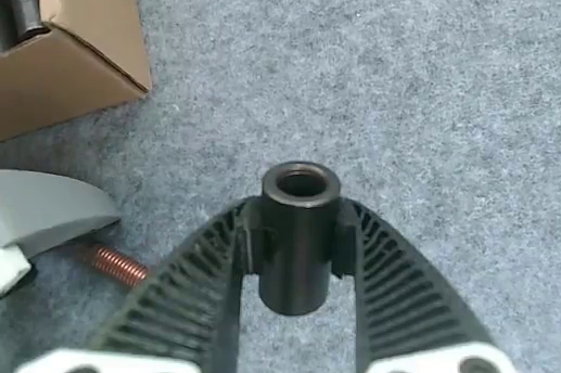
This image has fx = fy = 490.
> The short black cylindrical metal sleeve at [300, 200] length? Answer in centimetres. Use a full sentence.
The estimate for the length of the short black cylindrical metal sleeve at [300, 200] is 4.0 cm.
